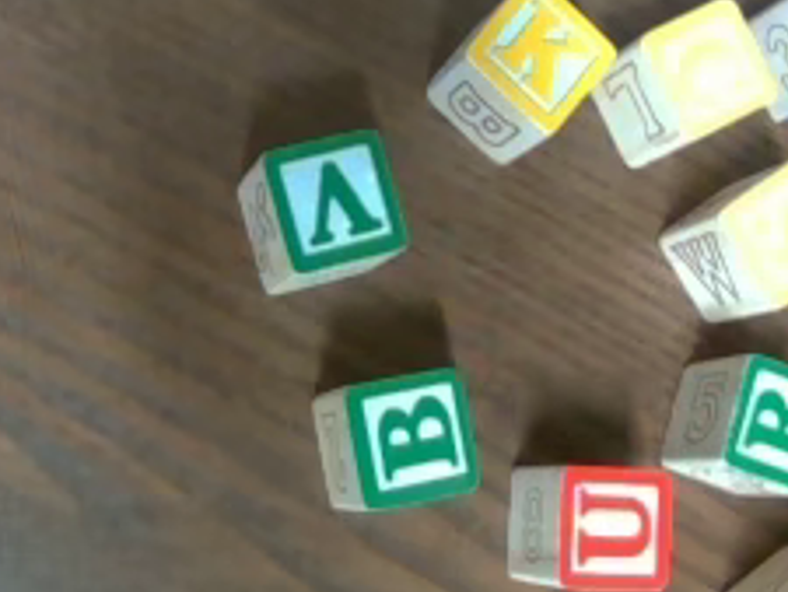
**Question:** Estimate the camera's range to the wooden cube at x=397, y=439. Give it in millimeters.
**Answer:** 271 mm

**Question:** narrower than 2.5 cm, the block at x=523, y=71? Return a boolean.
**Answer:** False

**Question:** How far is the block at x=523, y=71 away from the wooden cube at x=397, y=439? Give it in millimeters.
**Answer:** 96 mm

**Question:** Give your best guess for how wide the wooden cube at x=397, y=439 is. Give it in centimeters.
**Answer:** 3.6 cm

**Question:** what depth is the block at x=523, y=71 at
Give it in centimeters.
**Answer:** 27.9 cm

